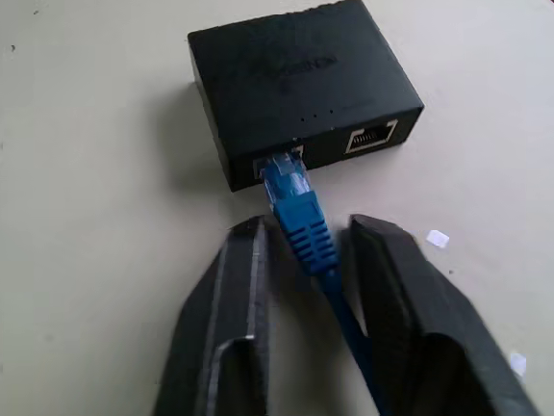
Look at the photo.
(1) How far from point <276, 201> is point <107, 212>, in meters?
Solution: A straight line from point <107, 212> to point <276, 201> would be 0.052m long.
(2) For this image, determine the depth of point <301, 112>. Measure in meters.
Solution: The camera sees point <301, 112> at a depth of 0.099m.
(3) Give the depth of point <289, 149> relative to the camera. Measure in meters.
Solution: In this image, the depth of point <289, 149> is roughly 0.099m.
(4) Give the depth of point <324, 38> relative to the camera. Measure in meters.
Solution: Looking through the camera, point <324, 38> is about 0.108m away.
